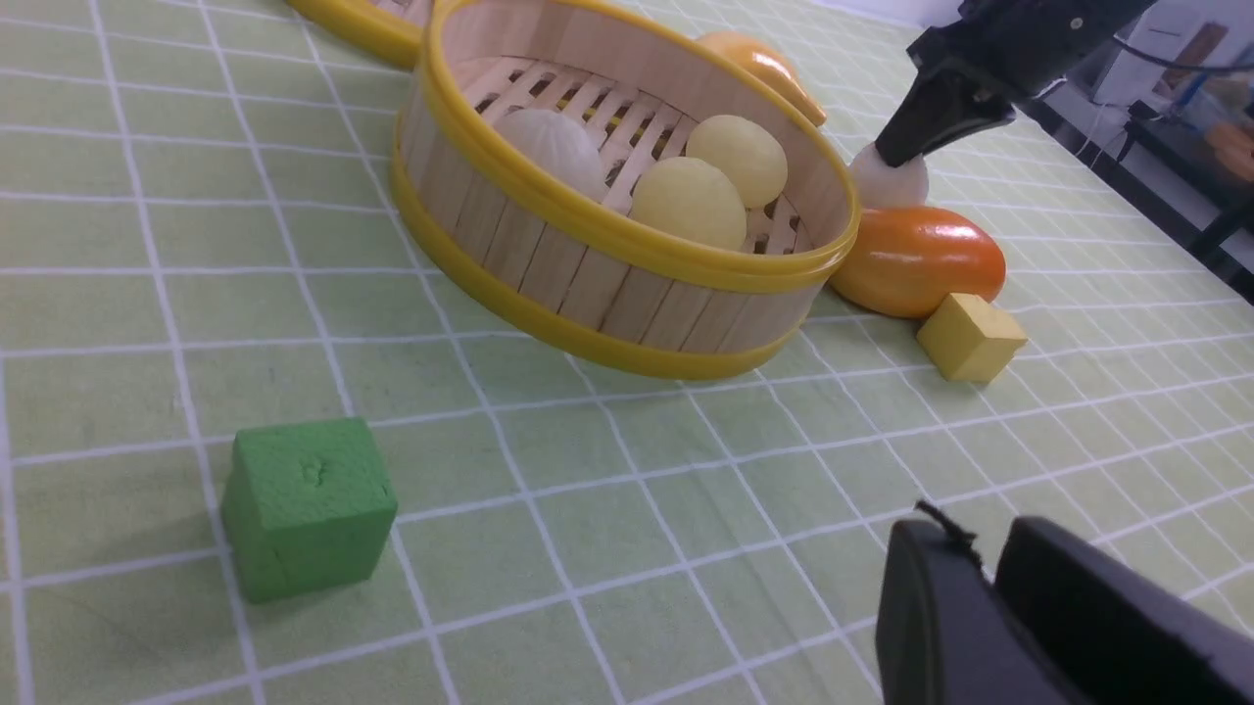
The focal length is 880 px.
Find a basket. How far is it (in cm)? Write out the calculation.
Position in the image: (663, 306)
Opposite edges: (413, 89), (818, 291)
Apparent span = sqrt((818 - 413)**2 + (291 - 89)**2) = 453 px
Actual span ~ 19.1 cm
Depth = focal length * actual span / apparent span = 880 * 19.1 / 453 = 37.1 cm
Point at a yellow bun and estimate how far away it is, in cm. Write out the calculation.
Position in the image: (686, 199)
Opposite edges: (637, 182), (745, 215)
Apparent span = sqrt((745 - 637)**2 + (215 - 182)**2) = 113 px
Actual span ~ 4.9 cm
Depth = focal length * actual span / apparent span = 880 * 4.9 / 113 = 38.2 cm
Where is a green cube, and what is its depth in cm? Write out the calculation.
Position in the image: (311, 497)
Opposite edges: (223, 522), (390, 486)
Apparent span = sqrt((390 - 223)**2 + (522 - 486)**2) = 171 px
Actual span ~ 4.8 cm
Depth = focal length * actual span / apparent span = 880 * 4.8 / 171 = 24.7 cm
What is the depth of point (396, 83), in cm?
45.7
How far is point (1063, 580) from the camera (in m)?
0.099
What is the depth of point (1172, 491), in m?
0.484
